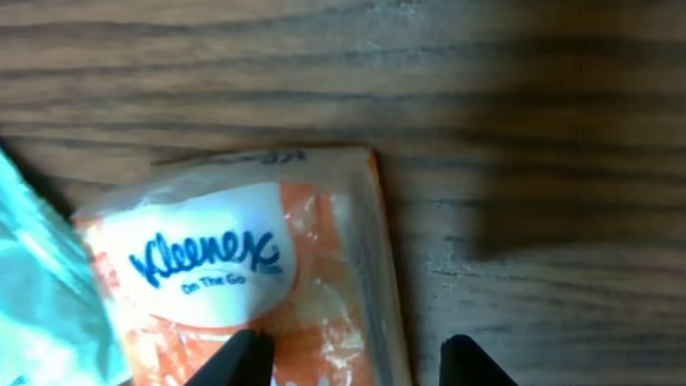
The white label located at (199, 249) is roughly 24 mm across.
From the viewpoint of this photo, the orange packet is 91 mm away.
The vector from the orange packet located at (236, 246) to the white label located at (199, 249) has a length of 7 mm.
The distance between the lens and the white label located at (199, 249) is 92 mm.
